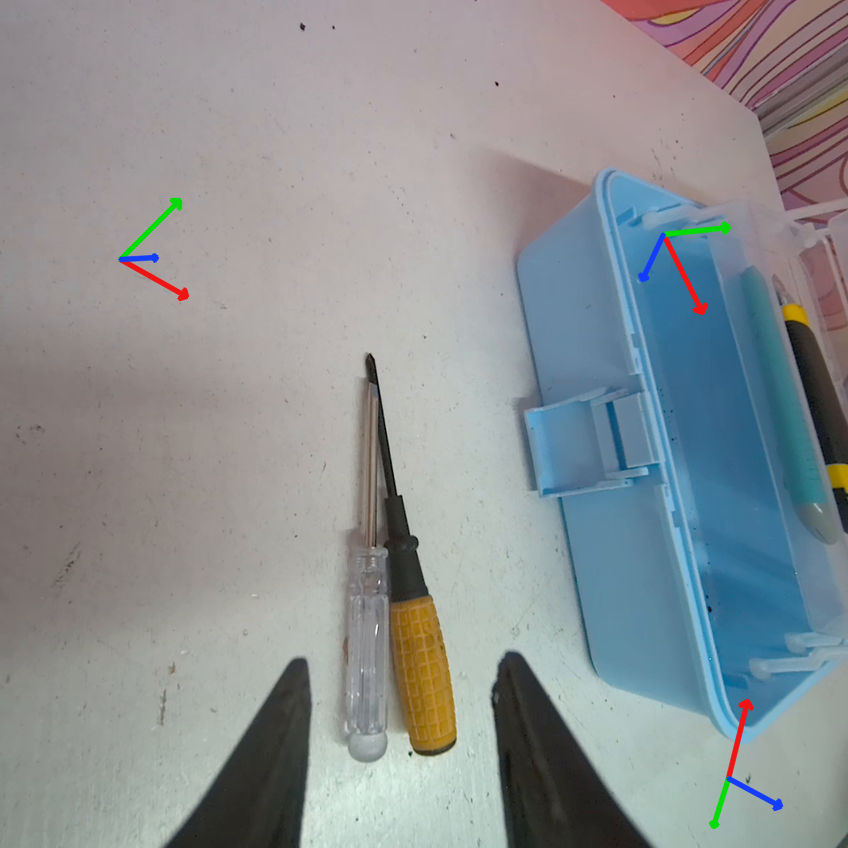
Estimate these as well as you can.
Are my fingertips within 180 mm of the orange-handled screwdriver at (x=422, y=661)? yes
